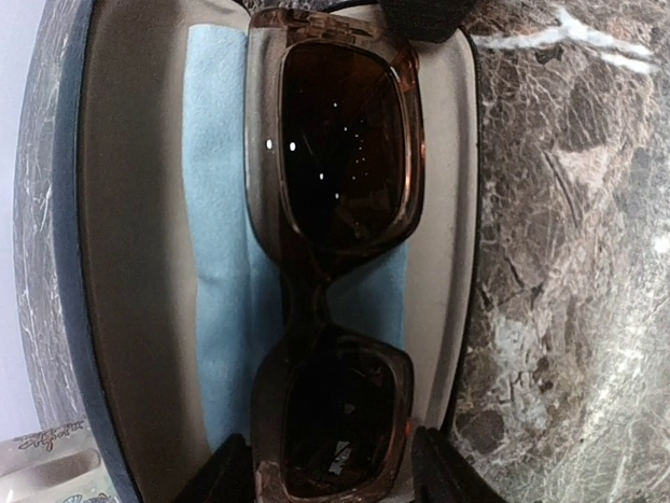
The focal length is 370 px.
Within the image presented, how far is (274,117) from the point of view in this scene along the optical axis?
86 millimetres

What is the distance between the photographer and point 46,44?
0.288 m

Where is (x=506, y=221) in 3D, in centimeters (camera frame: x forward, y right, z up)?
(9.5, 4.8, 0.8)

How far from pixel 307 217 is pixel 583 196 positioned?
2.92 inches

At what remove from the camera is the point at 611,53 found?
2.84 inches

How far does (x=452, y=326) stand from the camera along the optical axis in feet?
0.345

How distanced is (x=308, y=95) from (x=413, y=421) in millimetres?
105

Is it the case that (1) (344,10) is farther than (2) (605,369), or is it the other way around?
(1) (344,10)

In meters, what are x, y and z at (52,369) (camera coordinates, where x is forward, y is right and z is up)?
(0.333, -0.334, -0.141)

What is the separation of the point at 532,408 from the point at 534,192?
0.209 ft

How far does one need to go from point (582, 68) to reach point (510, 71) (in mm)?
22

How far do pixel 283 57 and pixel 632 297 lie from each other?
0.112 m

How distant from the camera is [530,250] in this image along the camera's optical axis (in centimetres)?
9.2

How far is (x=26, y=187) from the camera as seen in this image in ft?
1.069

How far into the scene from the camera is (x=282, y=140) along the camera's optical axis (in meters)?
0.088

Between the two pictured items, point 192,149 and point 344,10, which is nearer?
point 192,149

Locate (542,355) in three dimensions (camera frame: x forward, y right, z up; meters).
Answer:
(0.092, 0.060, -0.030)

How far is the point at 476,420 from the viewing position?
10.3 centimetres

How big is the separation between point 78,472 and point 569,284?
31.7 cm

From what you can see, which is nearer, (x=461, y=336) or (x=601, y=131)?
(x=601, y=131)

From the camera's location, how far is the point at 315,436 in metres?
0.097
